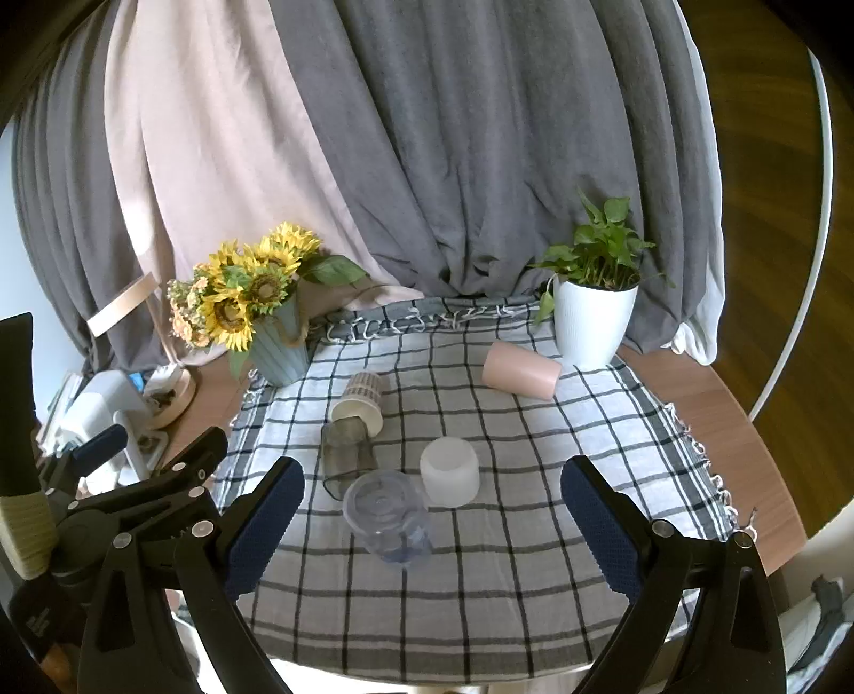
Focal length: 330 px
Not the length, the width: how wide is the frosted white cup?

approx. 63 mm

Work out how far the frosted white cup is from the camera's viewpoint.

approx. 325 mm

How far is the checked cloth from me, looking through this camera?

approx. 291 mm

